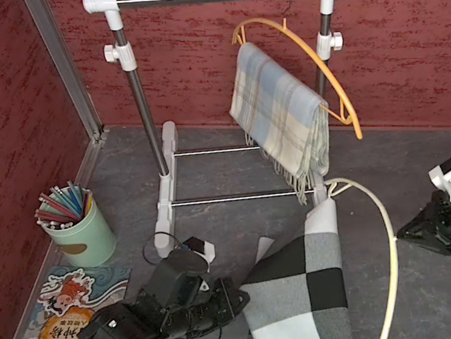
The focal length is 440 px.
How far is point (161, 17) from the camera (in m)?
1.005
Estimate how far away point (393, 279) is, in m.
0.665
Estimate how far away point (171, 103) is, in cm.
120.9
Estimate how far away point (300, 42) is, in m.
0.769
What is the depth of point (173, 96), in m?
1.188
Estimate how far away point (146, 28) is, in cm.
103.4
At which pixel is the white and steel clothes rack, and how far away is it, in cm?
(160, 141), 115.5 cm
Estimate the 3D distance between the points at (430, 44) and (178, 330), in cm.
85.0
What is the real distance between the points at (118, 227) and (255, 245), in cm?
32.6
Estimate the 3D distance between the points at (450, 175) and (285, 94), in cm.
35.6
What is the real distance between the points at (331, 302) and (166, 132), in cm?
68.6
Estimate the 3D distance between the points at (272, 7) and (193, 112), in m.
0.391
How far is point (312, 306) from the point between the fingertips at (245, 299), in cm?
11.8
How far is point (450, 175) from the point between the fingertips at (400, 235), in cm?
11.9
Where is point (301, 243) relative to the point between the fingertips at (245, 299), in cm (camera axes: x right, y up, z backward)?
9.8, 8.9, -3.7
